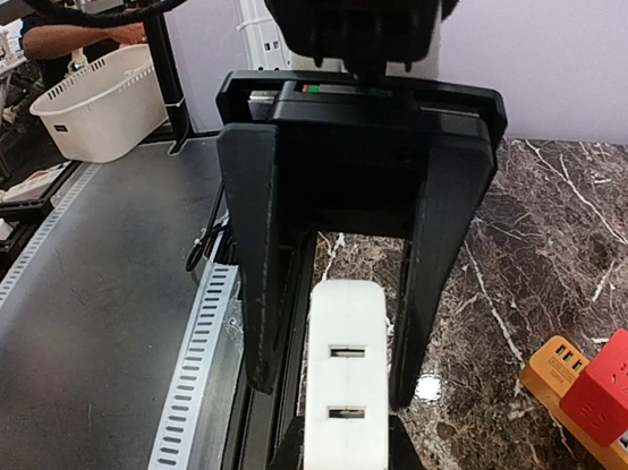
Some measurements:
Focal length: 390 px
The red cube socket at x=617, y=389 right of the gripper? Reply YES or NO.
YES.
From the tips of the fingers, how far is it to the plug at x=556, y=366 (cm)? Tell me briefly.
I estimate 27.7 centimeters.
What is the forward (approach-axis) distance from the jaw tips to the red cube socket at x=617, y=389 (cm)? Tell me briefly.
Roughly 8.4 centimeters.
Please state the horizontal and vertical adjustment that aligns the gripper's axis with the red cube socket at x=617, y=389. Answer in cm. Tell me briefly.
The gripper should go 19.0 centimeters right and 10.0 centimeters down.
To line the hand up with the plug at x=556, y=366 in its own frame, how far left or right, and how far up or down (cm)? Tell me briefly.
Shift 18.3 centimeters right and 14.1 centimeters down.
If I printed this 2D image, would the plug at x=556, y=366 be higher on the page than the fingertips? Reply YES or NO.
YES.
